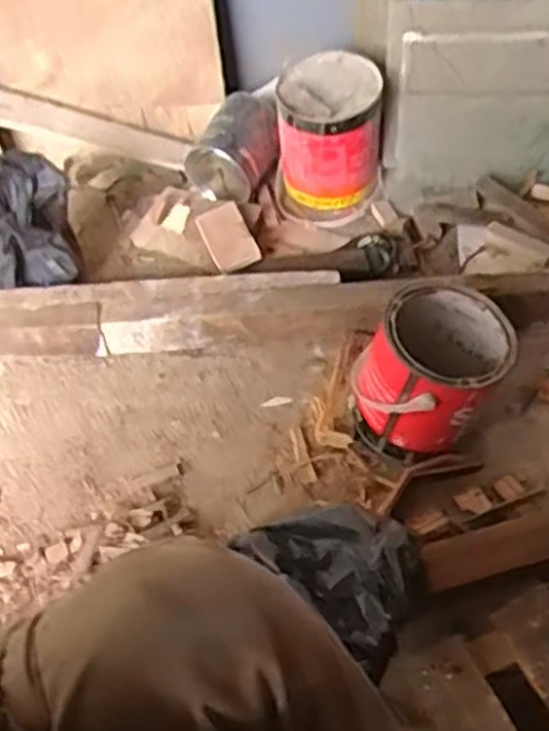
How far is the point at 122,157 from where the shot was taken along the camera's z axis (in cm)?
133.0

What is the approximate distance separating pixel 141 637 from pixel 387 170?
1.086m

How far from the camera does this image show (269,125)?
1.305 m

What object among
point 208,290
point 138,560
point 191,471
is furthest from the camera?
point 208,290

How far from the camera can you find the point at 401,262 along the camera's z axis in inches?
46.62

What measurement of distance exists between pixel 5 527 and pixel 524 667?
0.622 m

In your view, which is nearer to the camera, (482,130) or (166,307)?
(166,307)

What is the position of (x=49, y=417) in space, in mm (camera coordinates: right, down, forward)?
(-300, 75, 1073)

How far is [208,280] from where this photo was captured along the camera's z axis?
111.4cm

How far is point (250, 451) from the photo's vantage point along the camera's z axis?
39.35 inches

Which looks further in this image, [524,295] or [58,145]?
[58,145]

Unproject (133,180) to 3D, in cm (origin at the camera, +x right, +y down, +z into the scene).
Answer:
(-22.5, -28.4, 135.3)

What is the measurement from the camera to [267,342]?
111.2cm

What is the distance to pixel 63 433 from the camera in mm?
1059

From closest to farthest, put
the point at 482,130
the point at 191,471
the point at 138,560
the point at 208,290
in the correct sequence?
the point at 138,560 < the point at 191,471 < the point at 208,290 < the point at 482,130

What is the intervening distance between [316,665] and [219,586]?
0.062 meters

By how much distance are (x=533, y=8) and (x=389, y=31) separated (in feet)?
0.668

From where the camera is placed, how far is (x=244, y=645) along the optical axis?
31.4 centimetres

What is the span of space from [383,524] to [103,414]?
46.1 cm

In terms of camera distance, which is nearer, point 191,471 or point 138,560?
point 138,560

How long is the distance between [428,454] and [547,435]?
0.165m

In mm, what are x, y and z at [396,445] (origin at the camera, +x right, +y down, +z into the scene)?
(146, 99, 947)

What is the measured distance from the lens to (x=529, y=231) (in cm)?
120.3
